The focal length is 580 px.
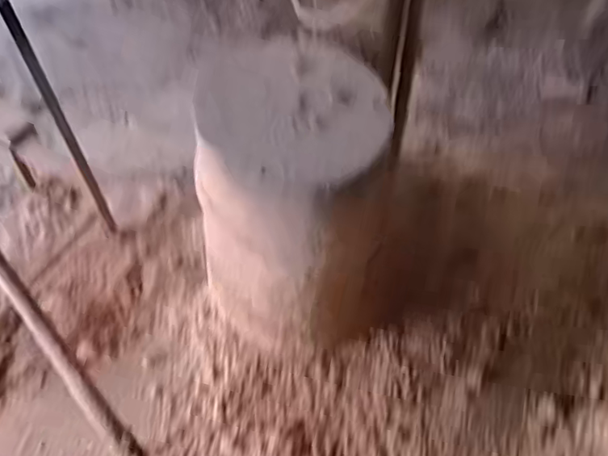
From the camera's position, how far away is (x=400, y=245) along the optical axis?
4.683 feet

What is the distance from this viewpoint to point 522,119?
1864mm

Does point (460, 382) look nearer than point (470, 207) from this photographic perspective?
Yes

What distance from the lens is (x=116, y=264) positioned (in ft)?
5.16

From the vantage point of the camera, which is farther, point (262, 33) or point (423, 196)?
point (262, 33)

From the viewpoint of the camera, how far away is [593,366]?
1.36 metres

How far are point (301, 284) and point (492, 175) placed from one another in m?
0.87

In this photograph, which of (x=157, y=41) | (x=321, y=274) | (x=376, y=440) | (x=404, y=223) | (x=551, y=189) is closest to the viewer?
(x=321, y=274)

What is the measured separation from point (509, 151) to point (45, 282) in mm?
1374

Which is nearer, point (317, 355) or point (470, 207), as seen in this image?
point (317, 355)

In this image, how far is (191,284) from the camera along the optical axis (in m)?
1.50

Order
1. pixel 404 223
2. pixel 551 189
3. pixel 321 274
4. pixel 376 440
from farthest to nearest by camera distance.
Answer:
pixel 551 189 > pixel 404 223 > pixel 376 440 > pixel 321 274

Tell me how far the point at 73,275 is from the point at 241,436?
0.64 meters

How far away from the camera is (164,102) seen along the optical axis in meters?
1.97

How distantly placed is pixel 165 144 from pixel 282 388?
962 mm

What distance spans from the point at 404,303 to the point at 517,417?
34.9 cm

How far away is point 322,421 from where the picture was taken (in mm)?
1285

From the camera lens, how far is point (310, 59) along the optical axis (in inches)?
38.71

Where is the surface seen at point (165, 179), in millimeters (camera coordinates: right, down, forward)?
(-417, -145, 1748)

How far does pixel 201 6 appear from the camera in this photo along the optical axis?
2.30 metres

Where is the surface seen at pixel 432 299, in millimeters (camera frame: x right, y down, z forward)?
(309, 173, 1411)

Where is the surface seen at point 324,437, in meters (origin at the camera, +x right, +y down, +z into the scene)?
(0.046, 0.458, 1.269)

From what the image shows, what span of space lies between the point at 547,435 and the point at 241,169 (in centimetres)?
92.4
